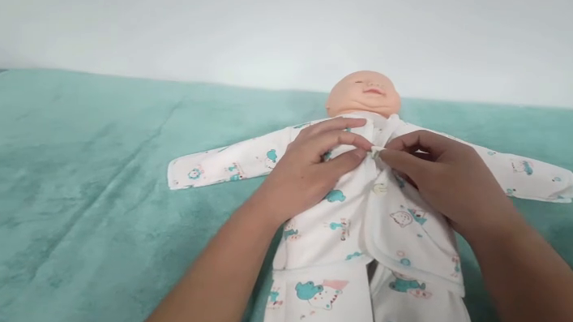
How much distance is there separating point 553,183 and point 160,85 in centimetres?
67.0

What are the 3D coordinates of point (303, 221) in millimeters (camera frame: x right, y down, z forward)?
(16, 72, 250)

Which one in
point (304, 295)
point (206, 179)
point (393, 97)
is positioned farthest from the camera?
point (206, 179)

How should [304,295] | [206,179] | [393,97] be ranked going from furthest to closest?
[206,179], [393,97], [304,295]

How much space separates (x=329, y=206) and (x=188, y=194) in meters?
0.197

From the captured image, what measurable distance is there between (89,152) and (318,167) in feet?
1.146

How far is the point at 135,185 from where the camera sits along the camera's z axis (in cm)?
36.8

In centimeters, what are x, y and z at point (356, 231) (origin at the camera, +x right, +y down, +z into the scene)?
(5.7, 7.6, 22.1)

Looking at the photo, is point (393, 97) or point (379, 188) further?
point (393, 97)

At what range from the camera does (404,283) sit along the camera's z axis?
0.204m

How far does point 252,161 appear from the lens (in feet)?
1.145

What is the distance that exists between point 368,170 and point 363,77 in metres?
0.191

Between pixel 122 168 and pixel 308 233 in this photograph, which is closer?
pixel 308 233

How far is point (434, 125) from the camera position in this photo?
40.8cm

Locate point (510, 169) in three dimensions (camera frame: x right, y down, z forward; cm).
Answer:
(26.9, 1.4, 29.7)

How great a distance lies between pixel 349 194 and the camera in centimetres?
23.9

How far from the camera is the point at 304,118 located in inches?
17.55

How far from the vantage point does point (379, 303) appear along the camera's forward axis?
0.210m

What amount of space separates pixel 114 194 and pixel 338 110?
1.030ft

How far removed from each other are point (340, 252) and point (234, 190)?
0.188 meters

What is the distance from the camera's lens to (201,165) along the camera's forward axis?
1.145 feet

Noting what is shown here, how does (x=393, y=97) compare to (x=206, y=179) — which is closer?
(x=393, y=97)

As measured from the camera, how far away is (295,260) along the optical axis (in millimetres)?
238
